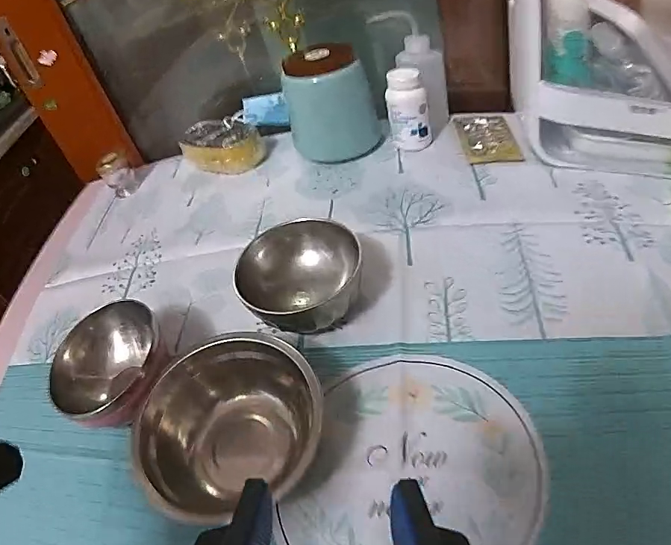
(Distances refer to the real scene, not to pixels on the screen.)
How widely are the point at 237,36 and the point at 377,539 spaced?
0.65m

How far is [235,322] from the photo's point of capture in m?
0.43

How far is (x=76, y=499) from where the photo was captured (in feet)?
1.07

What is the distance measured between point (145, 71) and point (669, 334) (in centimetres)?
75.1

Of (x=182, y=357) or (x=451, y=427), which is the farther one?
(x=182, y=357)

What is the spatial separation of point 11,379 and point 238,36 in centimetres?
55.6

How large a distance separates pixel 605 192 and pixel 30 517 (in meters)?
0.70

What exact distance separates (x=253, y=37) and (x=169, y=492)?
59.3 cm

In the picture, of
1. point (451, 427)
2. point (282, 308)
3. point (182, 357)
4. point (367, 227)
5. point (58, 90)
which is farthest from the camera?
point (58, 90)

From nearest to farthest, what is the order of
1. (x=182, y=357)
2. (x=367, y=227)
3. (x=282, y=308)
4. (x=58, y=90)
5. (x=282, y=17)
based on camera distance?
(x=182, y=357) → (x=282, y=308) → (x=367, y=227) → (x=282, y=17) → (x=58, y=90)

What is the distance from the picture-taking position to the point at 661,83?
369 mm

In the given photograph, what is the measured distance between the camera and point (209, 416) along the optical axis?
1.139 ft

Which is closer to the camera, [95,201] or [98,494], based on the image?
[98,494]

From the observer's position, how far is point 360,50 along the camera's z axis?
57.0 centimetres

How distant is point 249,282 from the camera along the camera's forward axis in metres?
0.39

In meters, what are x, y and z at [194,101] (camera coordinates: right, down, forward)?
(-0.219, -0.283, 0.674)

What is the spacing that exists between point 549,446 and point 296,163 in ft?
1.50

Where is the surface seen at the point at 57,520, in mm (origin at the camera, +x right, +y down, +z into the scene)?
(-258, 212, 314)

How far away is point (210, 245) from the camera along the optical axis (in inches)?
20.35

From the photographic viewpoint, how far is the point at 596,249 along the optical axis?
1.311 ft

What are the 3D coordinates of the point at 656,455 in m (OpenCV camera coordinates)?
(0.242, 0.121, 0.258)

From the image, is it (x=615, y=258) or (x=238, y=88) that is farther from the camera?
(x=238, y=88)

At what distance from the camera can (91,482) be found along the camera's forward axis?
33.7 centimetres
